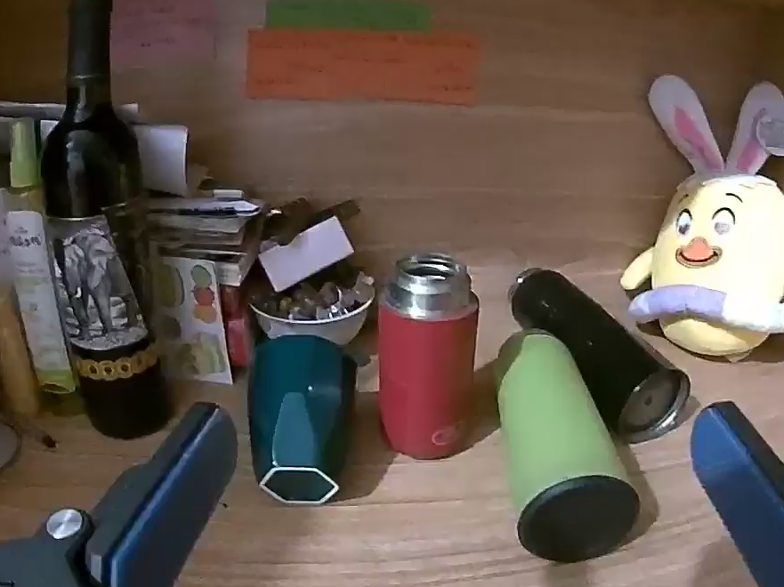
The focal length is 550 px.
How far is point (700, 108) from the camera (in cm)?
50.8
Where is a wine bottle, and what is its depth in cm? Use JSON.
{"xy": [96, 209], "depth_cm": 27.0}
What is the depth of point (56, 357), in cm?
30.9
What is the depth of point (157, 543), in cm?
6.8
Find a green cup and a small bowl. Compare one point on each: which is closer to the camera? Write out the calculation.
Green cup: at (570, 490), depth: about 24.8 cm
Small bowl: at (343, 325), depth: about 43.0 cm
Compare the depths: 24.8 < 43.0
Closer to the camera: green cup
